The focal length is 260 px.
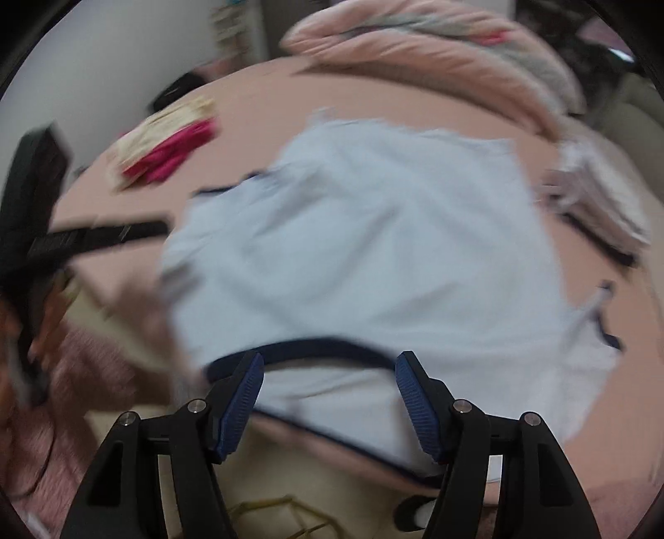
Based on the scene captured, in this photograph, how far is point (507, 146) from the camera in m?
0.365

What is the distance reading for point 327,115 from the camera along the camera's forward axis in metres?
0.406

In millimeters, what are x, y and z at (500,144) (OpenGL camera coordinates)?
(329, 273, -357)

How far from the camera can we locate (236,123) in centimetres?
41.6

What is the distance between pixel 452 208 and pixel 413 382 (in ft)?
0.779

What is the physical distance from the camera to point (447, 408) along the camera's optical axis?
2.87 inches

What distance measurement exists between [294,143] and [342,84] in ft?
1.347

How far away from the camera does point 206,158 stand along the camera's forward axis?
343 millimetres

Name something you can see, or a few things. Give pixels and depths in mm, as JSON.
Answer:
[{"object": "navy collar", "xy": [302, 348], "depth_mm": 177}]

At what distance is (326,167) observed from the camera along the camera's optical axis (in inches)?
11.97

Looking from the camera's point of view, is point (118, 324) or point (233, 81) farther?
point (233, 81)

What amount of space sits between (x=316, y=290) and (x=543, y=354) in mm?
222

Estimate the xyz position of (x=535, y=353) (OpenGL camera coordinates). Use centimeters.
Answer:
(18.5, -6.2, -16.9)

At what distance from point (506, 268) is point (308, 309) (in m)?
0.202

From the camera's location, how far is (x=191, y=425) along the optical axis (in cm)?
6.1

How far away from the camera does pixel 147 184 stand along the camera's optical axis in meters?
0.324

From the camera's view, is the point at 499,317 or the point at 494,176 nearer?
the point at 499,317

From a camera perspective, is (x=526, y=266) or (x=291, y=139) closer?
(x=526, y=266)
